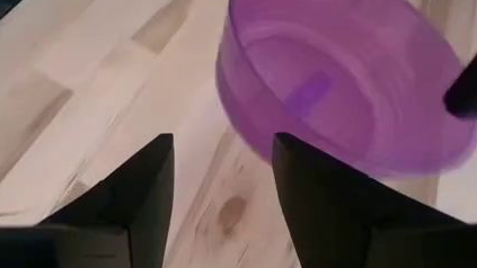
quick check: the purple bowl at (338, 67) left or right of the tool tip The purple bowl at (338, 67)? right.
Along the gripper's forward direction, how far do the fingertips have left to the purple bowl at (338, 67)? 9.6 centimetres or so.
